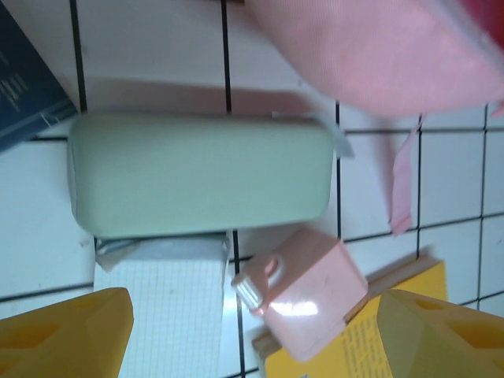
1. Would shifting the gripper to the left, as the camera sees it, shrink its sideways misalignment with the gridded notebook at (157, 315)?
yes
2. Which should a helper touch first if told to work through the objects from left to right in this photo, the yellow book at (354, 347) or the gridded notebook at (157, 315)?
the gridded notebook
